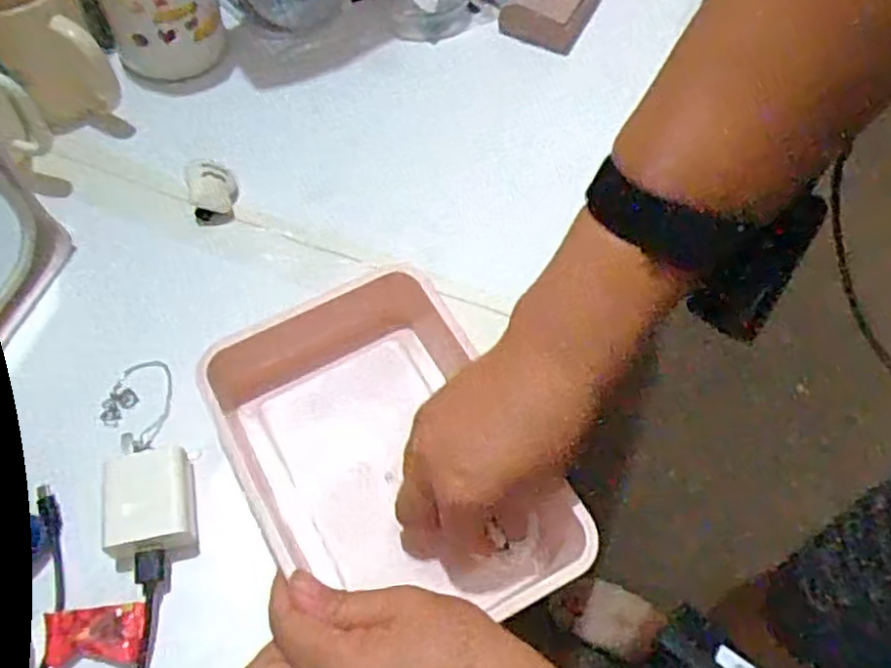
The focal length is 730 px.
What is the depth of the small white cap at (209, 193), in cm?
51.1
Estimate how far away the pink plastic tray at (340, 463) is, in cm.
41.4
